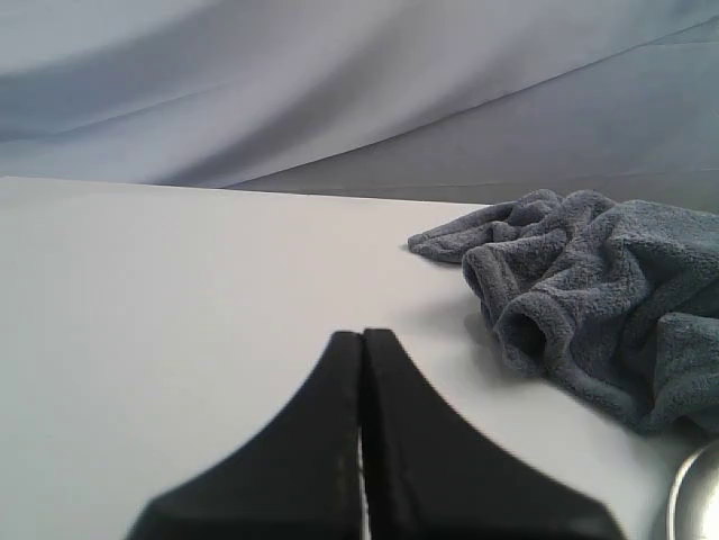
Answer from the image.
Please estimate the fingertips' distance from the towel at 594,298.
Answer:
274 mm
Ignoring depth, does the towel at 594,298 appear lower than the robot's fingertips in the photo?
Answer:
no
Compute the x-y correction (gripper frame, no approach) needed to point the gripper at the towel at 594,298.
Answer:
right 148 mm, then down 83 mm
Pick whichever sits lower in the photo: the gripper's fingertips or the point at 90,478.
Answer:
the point at 90,478
